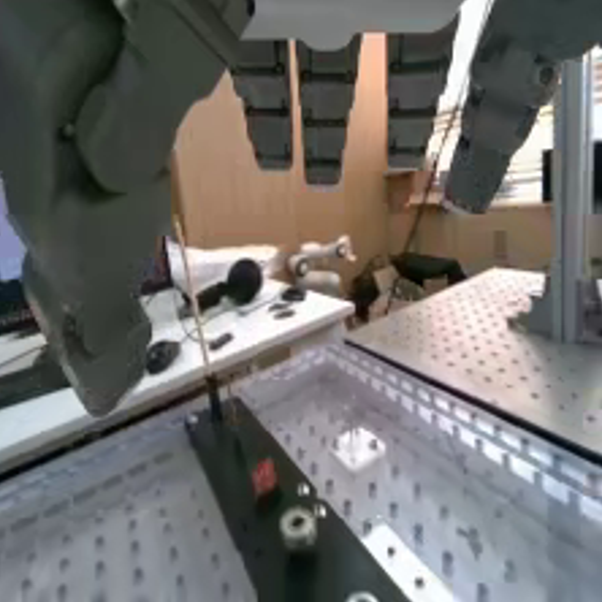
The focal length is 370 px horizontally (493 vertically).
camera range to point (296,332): 0.868 m
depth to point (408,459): 0.314 m
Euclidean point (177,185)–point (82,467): 2.336 m
